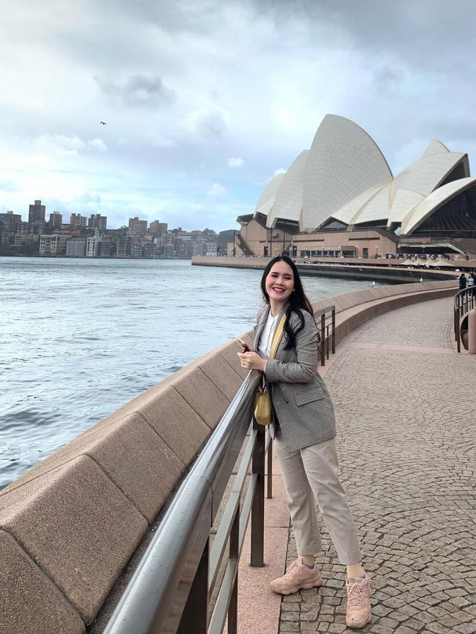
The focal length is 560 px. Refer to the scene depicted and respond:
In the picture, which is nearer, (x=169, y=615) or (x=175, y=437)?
(x=169, y=615)

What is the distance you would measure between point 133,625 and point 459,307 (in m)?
11.9

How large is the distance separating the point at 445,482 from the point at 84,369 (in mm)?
9914

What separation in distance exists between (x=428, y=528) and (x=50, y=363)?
1136cm

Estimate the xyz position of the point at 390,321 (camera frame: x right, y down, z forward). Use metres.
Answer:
(4.17, 0.13, 15.25)

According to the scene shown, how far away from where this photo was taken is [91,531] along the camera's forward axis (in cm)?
217

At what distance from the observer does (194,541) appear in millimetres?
913

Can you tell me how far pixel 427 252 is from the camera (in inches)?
2640

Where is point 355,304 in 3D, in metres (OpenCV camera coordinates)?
(3.64, -0.38, 17.28)

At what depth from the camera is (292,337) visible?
2.38m

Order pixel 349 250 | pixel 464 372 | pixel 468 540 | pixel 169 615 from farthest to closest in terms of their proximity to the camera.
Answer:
pixel 349 250, pixel 464 372, pixel 468 540, pixel 169 615

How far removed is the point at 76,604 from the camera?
183cm

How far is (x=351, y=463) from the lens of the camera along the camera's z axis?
159 inches

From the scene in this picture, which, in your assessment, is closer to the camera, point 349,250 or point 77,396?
point 77,396

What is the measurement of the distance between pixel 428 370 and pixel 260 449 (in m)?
5.92

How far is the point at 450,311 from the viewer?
18.3m

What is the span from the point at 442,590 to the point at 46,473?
181 cm

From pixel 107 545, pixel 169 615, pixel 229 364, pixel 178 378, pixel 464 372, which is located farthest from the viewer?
pixel 464 372

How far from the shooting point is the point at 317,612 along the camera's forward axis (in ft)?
7.47

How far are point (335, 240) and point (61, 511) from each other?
8006 centimetres

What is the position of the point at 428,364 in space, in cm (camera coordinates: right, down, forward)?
(283, 70, 828)

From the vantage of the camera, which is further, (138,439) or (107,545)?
(138,439)

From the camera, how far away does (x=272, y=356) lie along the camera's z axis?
2406mm
